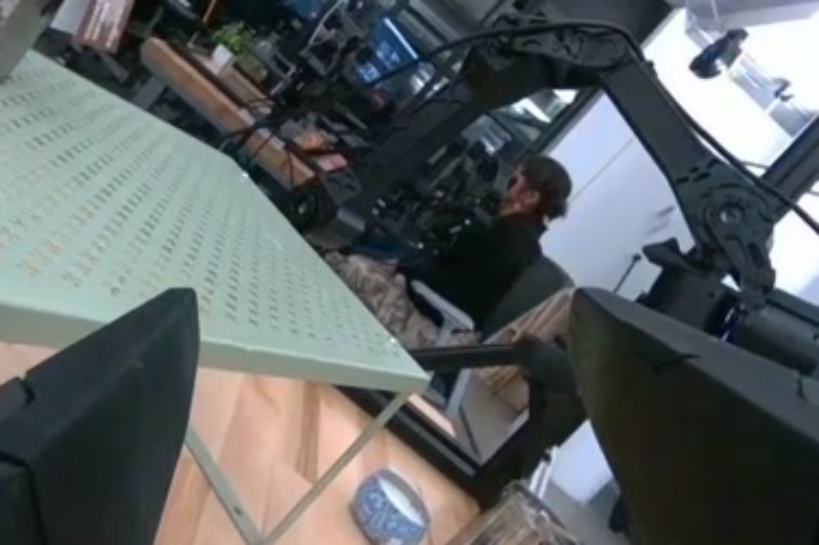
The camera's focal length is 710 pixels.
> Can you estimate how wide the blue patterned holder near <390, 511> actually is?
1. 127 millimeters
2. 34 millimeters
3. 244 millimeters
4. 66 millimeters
4
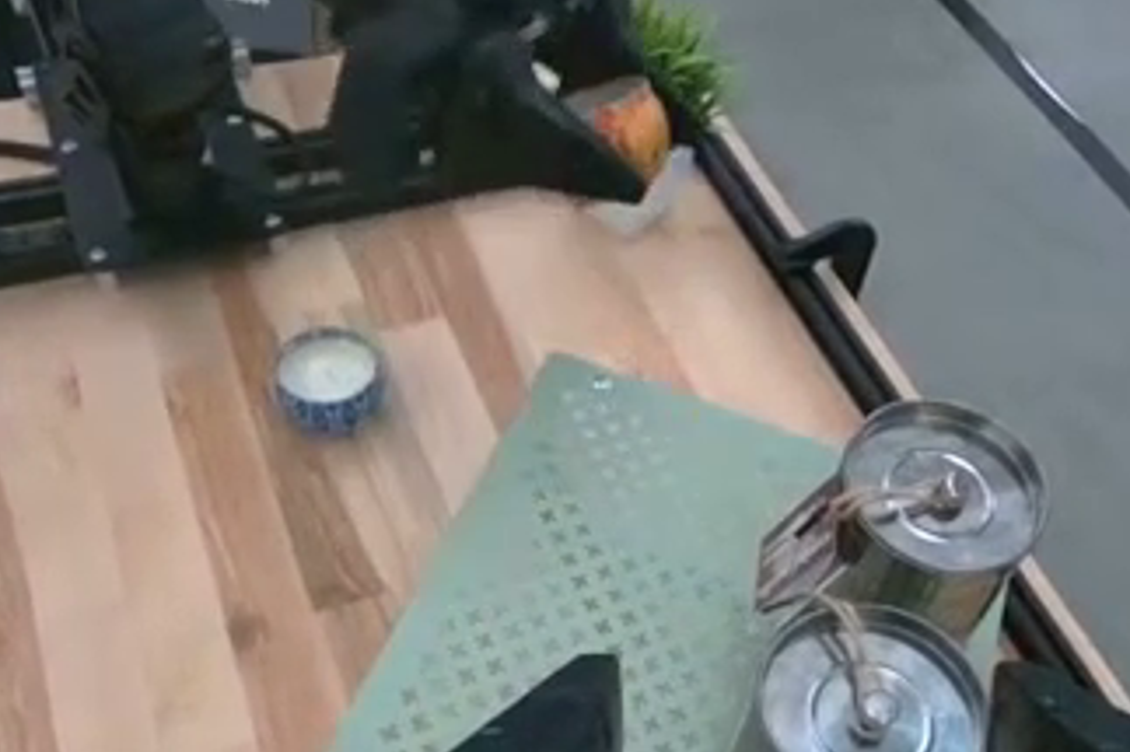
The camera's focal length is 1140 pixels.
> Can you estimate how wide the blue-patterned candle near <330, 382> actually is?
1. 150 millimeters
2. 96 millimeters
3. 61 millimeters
3
